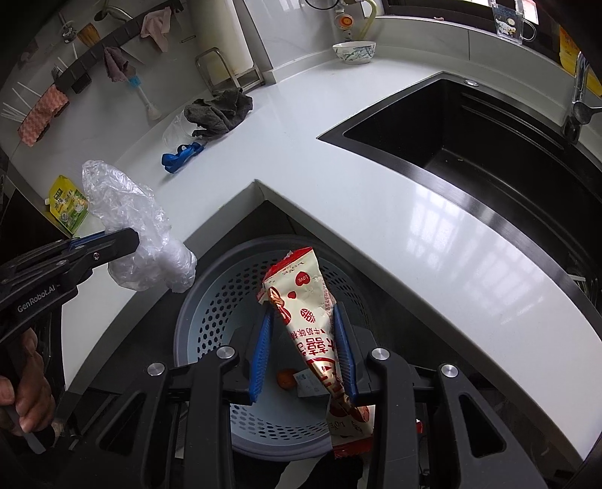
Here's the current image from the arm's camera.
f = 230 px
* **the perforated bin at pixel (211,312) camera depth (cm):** 31.5
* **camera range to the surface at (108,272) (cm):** 26.8
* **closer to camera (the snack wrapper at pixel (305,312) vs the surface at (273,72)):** snack wrapper at pixel (305,312)
